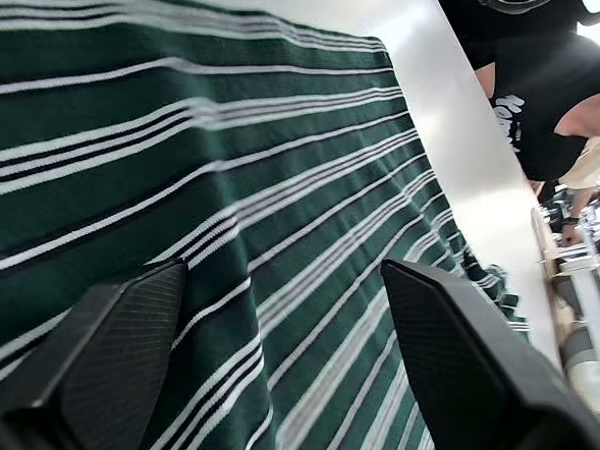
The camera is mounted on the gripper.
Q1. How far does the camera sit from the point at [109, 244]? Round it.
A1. about 9 centimetres

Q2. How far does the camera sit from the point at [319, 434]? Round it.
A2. about 11 centimetres

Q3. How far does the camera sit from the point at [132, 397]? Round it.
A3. about 6 centimetres

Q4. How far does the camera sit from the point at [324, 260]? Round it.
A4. about 15 centimetres

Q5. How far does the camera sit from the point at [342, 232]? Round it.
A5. about 17 centimetres

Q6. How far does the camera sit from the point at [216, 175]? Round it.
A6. about 11 centimetres

